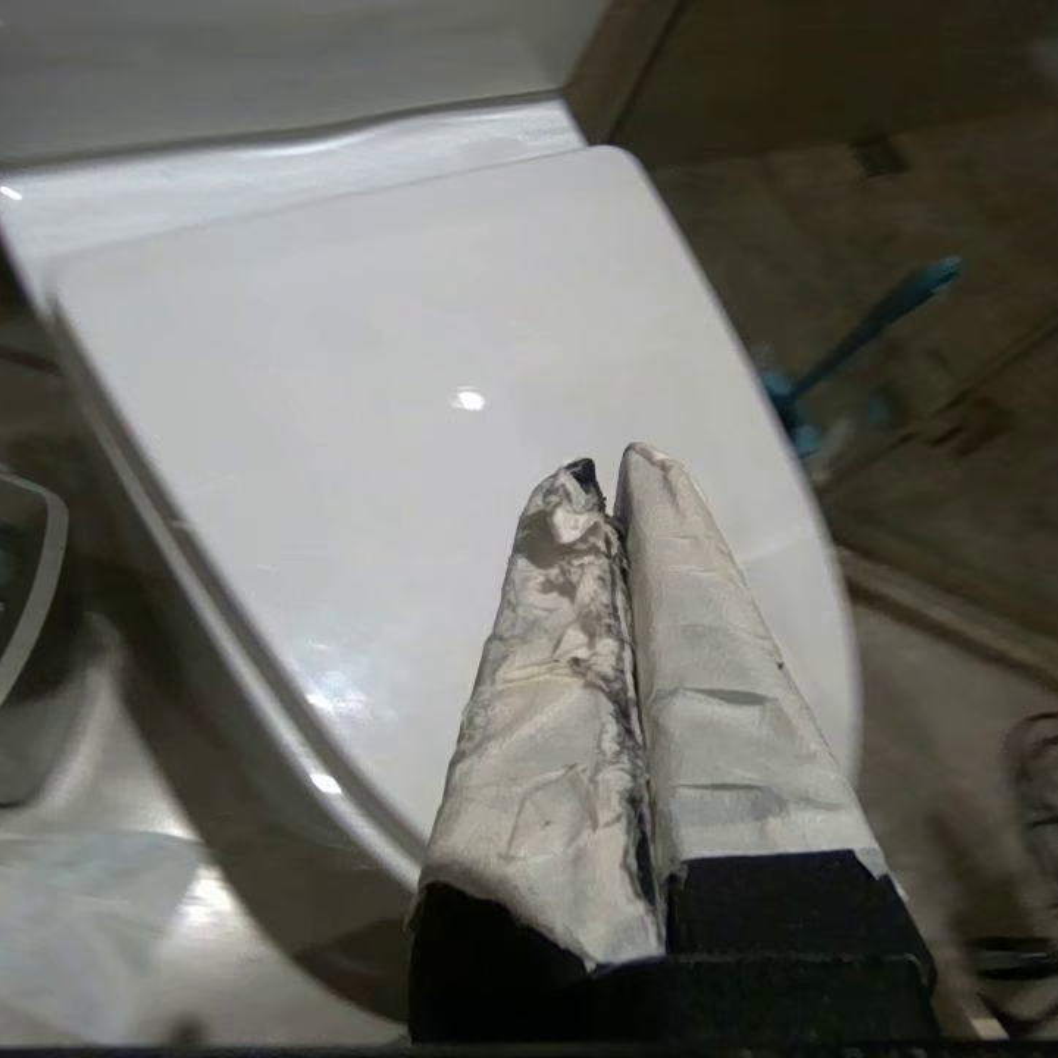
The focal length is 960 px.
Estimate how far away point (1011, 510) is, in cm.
94.0
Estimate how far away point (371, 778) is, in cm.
48.0
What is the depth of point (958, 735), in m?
1.041
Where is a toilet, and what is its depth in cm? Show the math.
Position in the image: (369, 291)
Endpoints: (123, 499), (692, 260)
Size in pixels = sqrt((692 - 123)^2 + (499 - 260)^2) = 617 px
Real size ≈ 39.6 cm
Distance = focal length * real size / size in pixels = 960 * 39.6 / 617 = 61.6 cm
